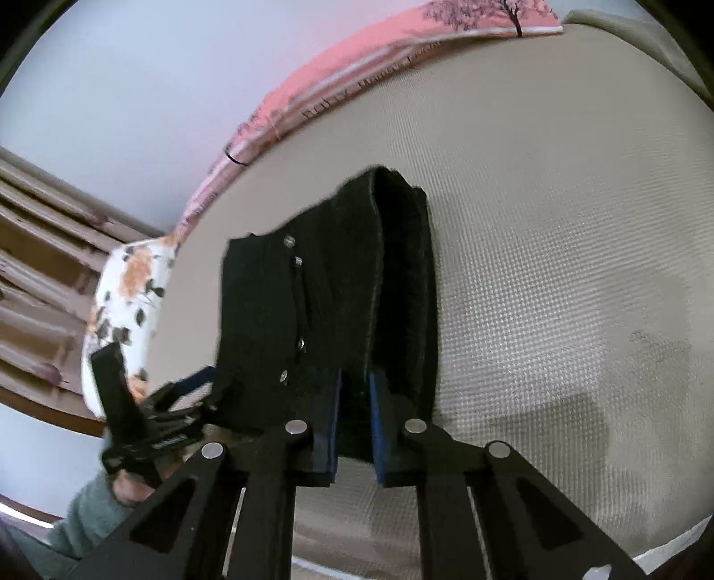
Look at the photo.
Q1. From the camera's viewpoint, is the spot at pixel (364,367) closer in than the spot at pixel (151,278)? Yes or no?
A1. yes

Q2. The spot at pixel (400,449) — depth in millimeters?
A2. It's roughly 73 mm from the lens.

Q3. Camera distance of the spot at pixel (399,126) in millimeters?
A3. Close to 282 mm.

